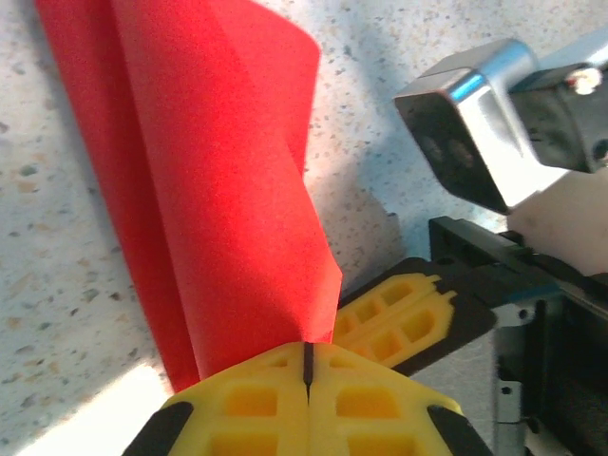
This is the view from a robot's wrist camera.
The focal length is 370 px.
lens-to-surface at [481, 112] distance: 3.6 inches
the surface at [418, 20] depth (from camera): 6.4 inches
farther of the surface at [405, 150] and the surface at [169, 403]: the surface at [405, 150]
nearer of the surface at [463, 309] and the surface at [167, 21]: the surface at [167, 21]
